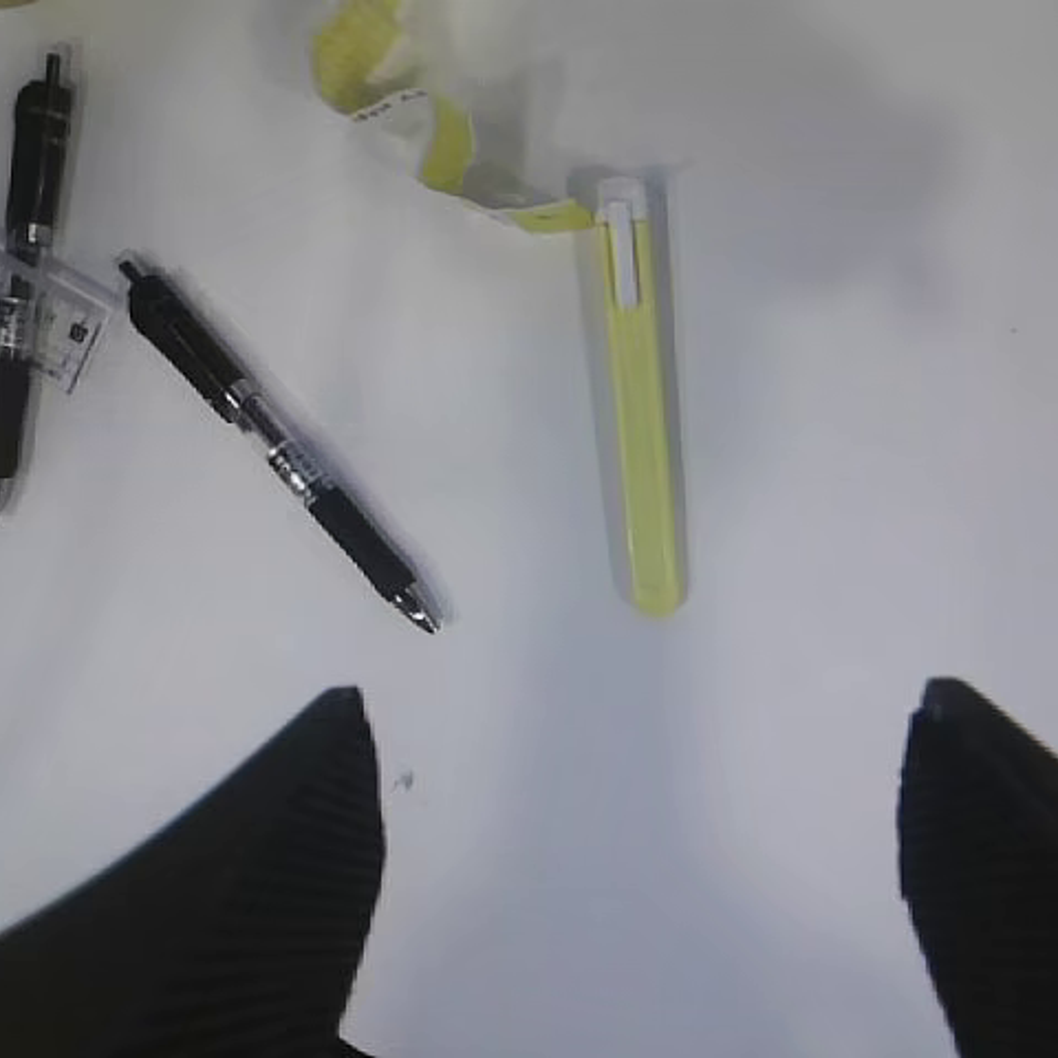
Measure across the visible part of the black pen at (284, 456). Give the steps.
Actual size: about 14.7 cm
Endpoints: (121, 269), (436, 629)
Apparent size = sqrt((436 - 121)^2 + (629 - 269)^2) = 478 px
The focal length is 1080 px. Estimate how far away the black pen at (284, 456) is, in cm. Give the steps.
Distance = focal length * actual size / apparent size = 1080 * 14.7 / 478 = 33.2 cm
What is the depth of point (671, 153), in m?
0.315
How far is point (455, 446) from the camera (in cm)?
33.3
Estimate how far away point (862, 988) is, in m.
0.335
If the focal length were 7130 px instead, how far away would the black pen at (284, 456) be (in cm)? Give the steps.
Distance = focal length * actual size / apparent size = 7130 * 14.7 / 478 = 219.3 cm
